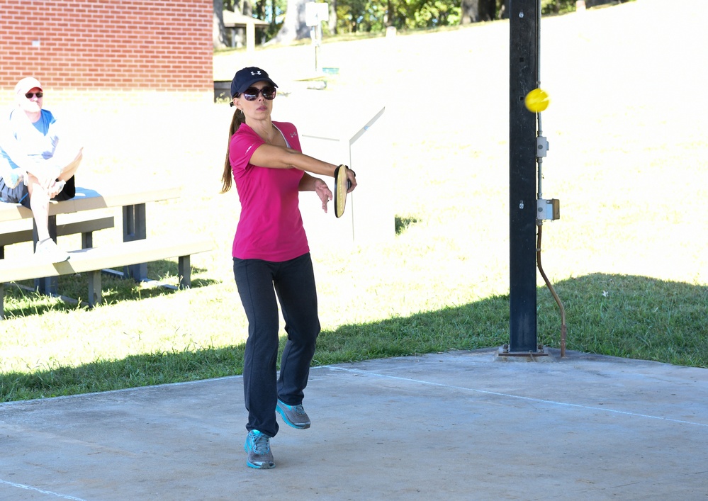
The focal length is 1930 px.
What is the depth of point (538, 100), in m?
12.56
